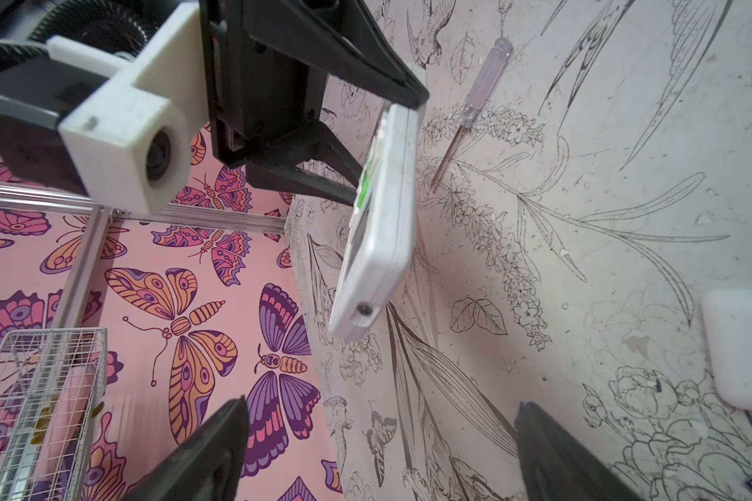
- What lateral offset separates the screwdriver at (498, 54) from the gripper's fingertips, in cm?
- Right: 11.2cm
- what is distance of the screwdriver to the camera
Use cm.
- 27.7cm
- Vertical offset of the screwdriver w.r.t. gripper axis, tool frame. Use cm.
- Up: 10.7cm
